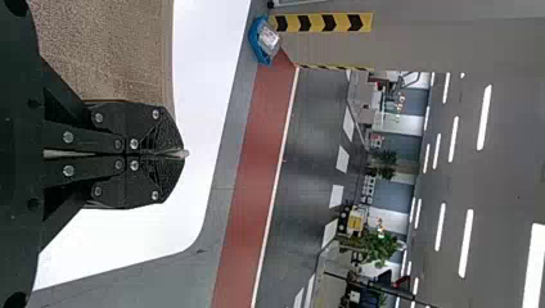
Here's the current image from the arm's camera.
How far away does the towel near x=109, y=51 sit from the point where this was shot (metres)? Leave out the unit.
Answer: 0.24
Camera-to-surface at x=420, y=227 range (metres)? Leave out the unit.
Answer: 10.00
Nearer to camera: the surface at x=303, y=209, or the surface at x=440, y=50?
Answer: surface at x=440, y=50
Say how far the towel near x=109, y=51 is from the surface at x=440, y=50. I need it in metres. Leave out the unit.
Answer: 2.37
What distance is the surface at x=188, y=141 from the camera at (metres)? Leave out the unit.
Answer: 0.35
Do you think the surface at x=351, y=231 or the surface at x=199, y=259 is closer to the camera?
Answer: surface at x=199, y=259
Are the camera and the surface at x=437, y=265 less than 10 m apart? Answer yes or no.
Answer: yes
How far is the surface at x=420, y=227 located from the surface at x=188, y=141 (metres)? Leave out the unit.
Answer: 11.35
